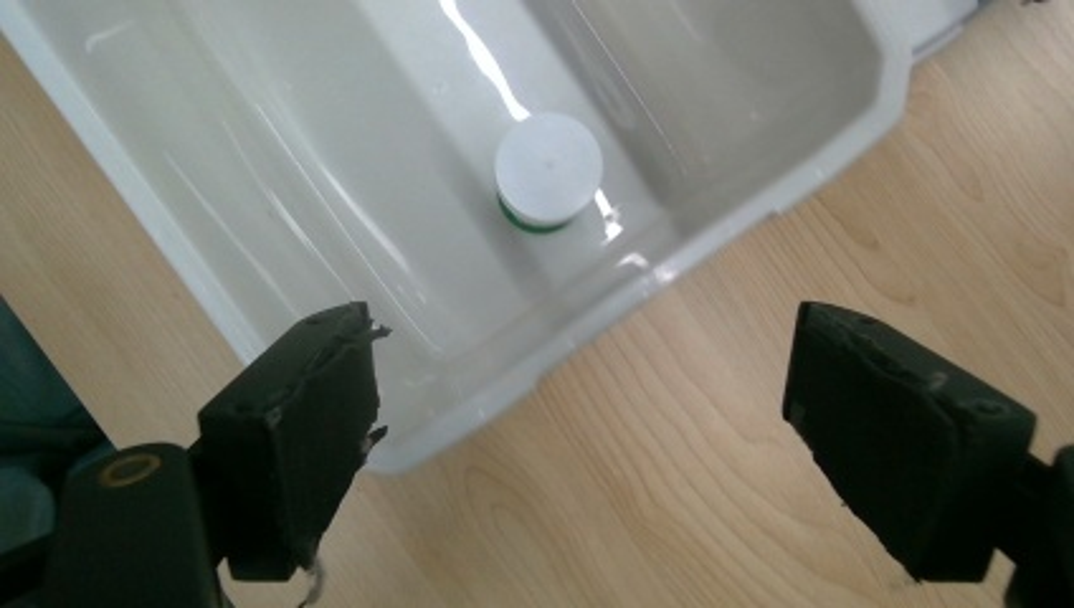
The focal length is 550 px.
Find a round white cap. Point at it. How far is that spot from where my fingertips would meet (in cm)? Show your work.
Where the fingertips would meet: at (579, 335), depth ≈ 11.2 cm
Round white cap: at (550, 160), depth ≈ 20.2 cm
Ahead = object depth − fingertip depth = 20.2 − 11.2 = 9.0 cm
Right of the fingertips ≈ -0.3 cm
Down from the fingertips ≈ -5.9 cm
Total distance = √(ahead² + right² + down²) = √(9.0² + (-0.3)² + (-5.9)²) = 10.8 cm
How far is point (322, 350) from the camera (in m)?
0.077
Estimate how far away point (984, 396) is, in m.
0.064
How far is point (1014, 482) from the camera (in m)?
0.063
